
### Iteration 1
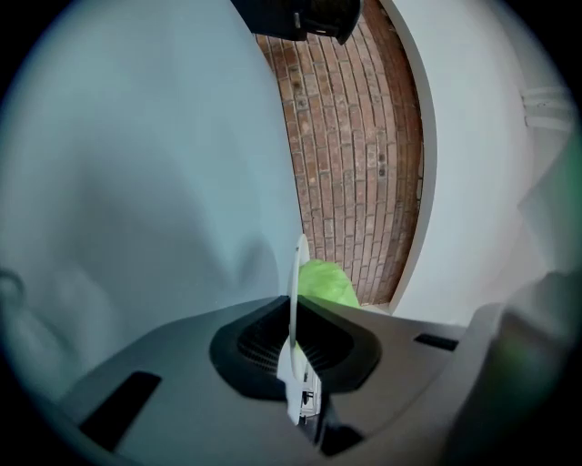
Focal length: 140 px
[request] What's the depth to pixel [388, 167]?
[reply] 54.5 cm
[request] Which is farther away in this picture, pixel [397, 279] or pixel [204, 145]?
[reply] pixel [397, 279]
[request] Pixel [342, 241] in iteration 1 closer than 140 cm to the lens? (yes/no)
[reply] yes

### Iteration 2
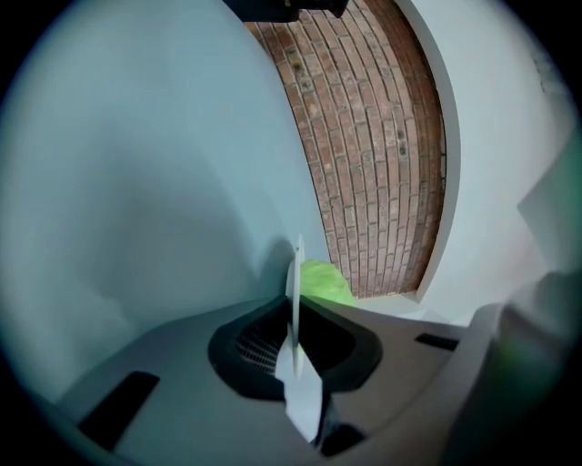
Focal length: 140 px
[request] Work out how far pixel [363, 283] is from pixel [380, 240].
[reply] 37.7 cm
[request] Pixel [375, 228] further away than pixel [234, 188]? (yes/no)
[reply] yes
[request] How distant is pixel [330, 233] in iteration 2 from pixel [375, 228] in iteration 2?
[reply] 24.2 cm
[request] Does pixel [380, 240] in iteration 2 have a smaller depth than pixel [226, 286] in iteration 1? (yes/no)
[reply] no
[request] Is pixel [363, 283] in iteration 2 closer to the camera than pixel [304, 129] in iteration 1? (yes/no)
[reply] no
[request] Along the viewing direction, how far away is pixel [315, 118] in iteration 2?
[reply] 45.9 cm
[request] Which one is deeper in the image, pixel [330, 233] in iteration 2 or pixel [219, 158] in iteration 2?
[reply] pixel [330, 233] in iteration 2
